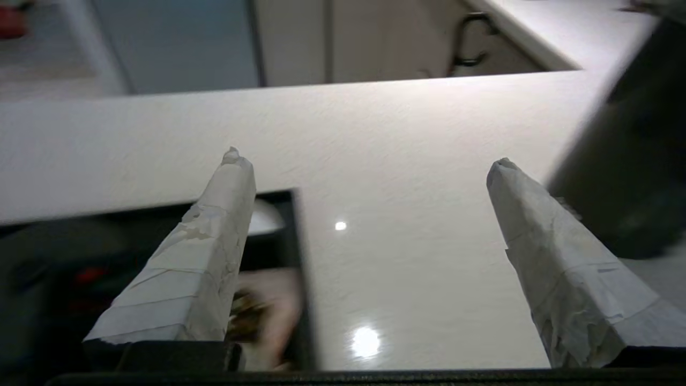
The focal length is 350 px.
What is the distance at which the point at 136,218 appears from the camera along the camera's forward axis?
1.154ft

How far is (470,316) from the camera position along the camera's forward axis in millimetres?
309

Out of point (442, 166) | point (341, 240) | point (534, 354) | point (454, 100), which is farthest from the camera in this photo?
point (454, 100)

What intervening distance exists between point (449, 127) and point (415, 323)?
31.0 centimetres

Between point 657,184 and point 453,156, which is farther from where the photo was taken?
point 453,156

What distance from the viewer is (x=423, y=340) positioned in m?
0.29

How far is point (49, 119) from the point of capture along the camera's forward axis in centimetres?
48.4

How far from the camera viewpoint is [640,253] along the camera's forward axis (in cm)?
35.0

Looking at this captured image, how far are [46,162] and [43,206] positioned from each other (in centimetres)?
8.3

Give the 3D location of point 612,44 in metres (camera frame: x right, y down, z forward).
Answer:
(0.570, -0.316, 0.719)

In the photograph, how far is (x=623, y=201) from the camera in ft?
1.10

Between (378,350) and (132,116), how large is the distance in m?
0.46

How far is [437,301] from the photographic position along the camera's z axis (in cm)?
31.8

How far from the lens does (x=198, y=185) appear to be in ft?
1.33

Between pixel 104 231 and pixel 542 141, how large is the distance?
0.55 meters

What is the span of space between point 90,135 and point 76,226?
0.19 meters

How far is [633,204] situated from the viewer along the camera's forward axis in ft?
1.08

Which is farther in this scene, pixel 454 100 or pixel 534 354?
pixel 454 100

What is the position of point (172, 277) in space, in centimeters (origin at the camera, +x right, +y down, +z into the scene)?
(-3.6, 1.7, 7.3)

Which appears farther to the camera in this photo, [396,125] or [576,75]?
[576,75]

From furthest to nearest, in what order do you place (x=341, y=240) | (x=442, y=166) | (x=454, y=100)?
(x=454, y=100)
(x=442, y=166)
(x=341, y=240)

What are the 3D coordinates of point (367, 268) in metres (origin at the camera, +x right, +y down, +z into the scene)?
(0.025, 0.072, 0.341)

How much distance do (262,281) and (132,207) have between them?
258 millimetres
